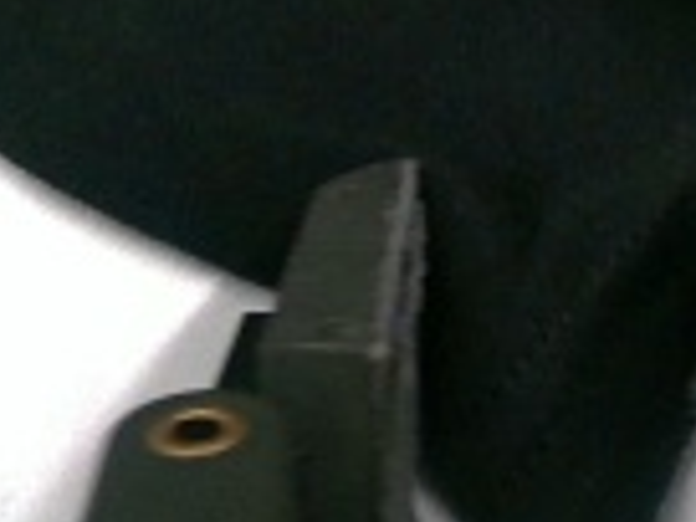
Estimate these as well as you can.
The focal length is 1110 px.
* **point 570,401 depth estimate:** 9 centimetres
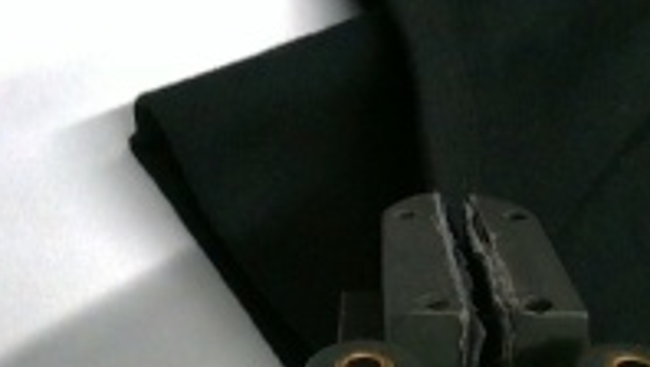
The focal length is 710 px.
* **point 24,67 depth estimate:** 14 centimetres
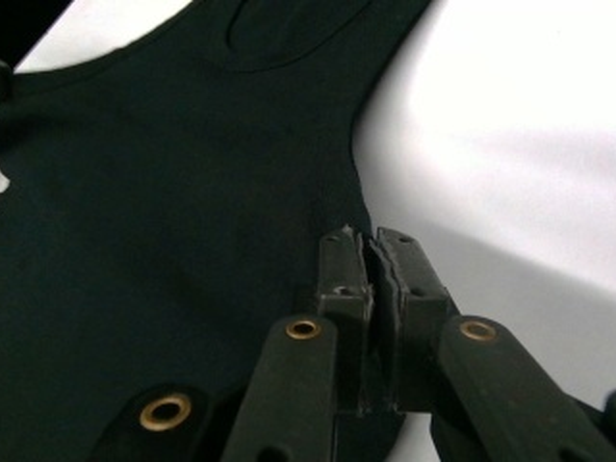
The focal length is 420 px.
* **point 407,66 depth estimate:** 19 centimetres
